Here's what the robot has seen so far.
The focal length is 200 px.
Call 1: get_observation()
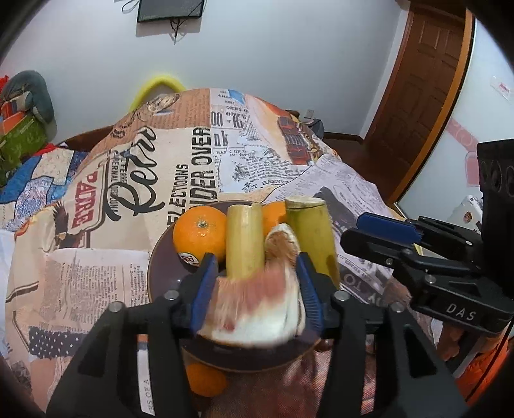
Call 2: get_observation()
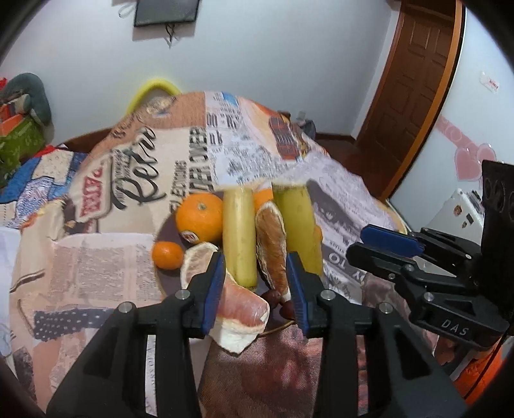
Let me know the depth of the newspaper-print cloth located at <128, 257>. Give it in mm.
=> 185
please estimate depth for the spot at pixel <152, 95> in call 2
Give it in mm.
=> 1049
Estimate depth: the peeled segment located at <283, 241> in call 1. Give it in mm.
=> 141
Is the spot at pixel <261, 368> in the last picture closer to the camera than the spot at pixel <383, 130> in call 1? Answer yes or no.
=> yes
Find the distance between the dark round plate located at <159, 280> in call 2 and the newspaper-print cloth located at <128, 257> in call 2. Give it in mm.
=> 54
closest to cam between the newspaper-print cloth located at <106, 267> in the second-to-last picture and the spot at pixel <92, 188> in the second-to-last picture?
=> newspaper-print cloth located at <106, 267> in the second-to-last picture
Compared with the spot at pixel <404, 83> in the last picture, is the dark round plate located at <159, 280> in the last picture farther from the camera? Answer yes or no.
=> no
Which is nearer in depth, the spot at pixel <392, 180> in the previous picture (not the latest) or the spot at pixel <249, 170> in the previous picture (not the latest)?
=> spot at pixel <249, 170> in the previous picture (not the latest)
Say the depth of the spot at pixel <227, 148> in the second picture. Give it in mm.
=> 441
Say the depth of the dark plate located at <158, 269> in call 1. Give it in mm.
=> 168
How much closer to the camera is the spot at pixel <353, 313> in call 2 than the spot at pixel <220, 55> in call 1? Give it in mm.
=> 959
